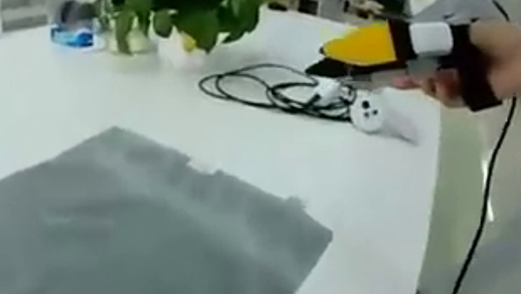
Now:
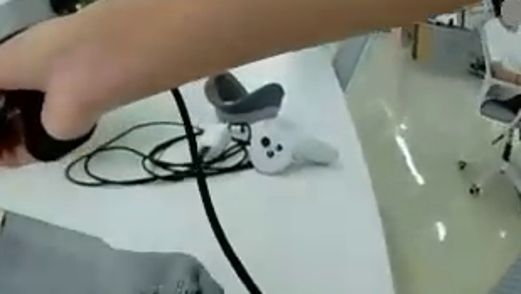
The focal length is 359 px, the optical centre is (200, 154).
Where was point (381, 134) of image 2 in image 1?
[469, 151]
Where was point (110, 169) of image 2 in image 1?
[237, 90]
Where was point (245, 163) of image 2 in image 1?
[345, 116]
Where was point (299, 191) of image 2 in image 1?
[381, 150]
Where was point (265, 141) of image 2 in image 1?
[365, 104]
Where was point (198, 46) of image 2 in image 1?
moved
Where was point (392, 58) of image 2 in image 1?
hidden
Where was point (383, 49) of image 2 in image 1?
hidden
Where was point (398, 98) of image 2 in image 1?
[495, 124]
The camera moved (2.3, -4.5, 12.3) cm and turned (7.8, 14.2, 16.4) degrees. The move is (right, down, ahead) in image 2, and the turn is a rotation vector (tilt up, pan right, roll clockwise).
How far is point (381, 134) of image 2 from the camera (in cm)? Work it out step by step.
Match in image 1: (469, 151)
Lens distortion: too large to triangulate
Depth: about 269.6 cm
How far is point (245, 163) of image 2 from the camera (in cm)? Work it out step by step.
Match in image 1: (345, 116)
Lens distortion: too large to triangulate
Depth: about 54.5 cm
